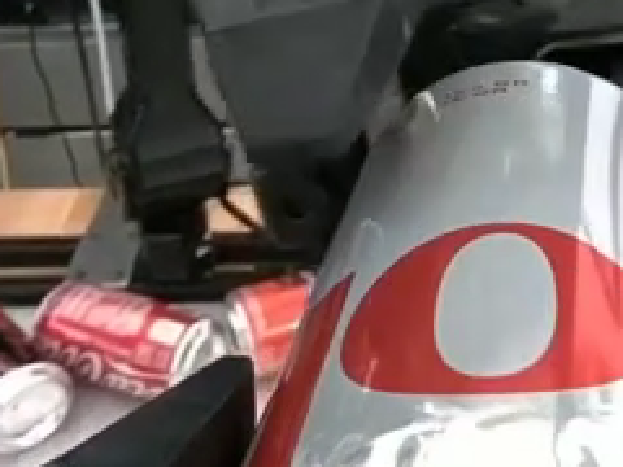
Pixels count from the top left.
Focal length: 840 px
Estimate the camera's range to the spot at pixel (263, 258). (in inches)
About 27 in from the camera.
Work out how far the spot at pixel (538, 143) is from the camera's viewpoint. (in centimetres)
It's roughly 11 cm from the lens.
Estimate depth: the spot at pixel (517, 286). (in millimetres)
It's 88 mm away.
